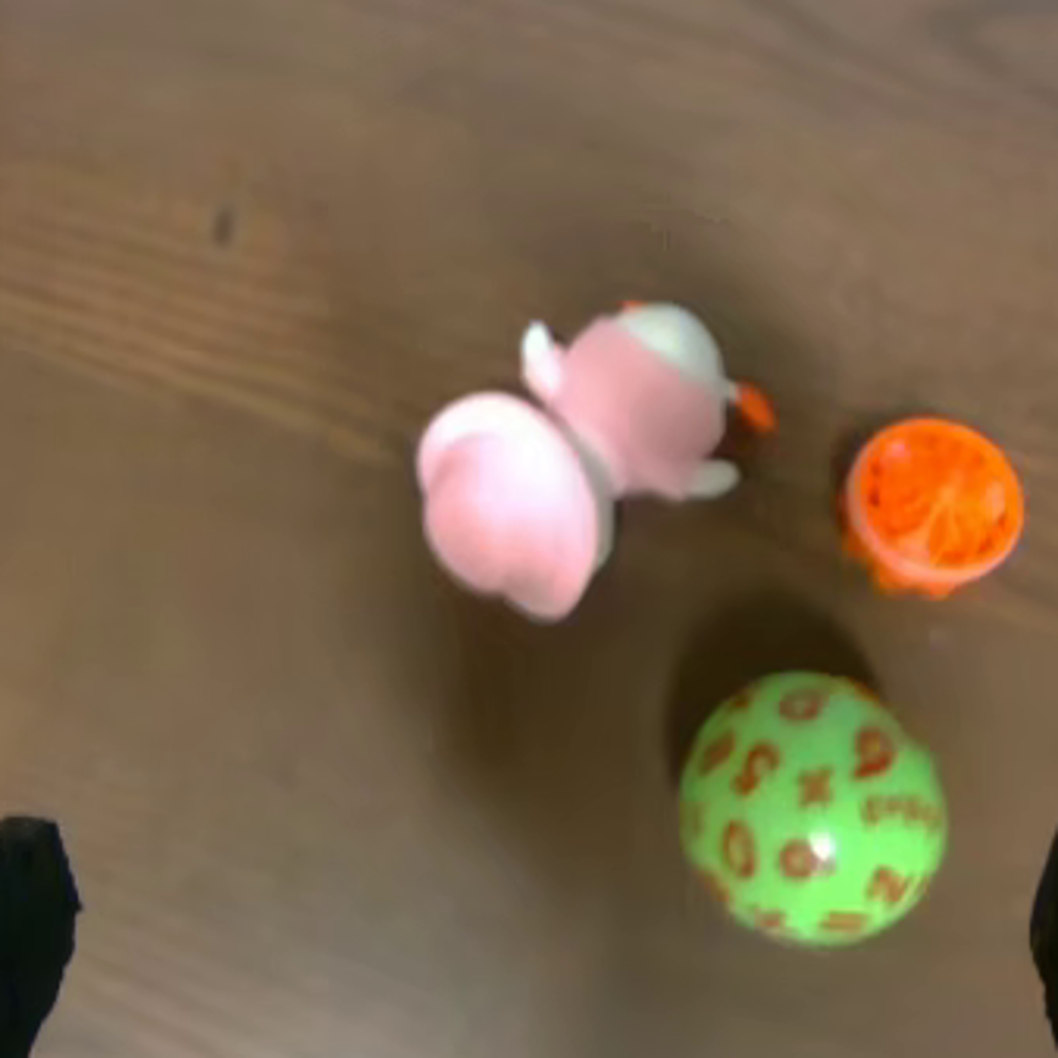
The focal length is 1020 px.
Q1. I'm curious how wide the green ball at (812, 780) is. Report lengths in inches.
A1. Around 2.5 inches across.

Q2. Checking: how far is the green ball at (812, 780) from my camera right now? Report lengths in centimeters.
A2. That's 23.5 centimeters.

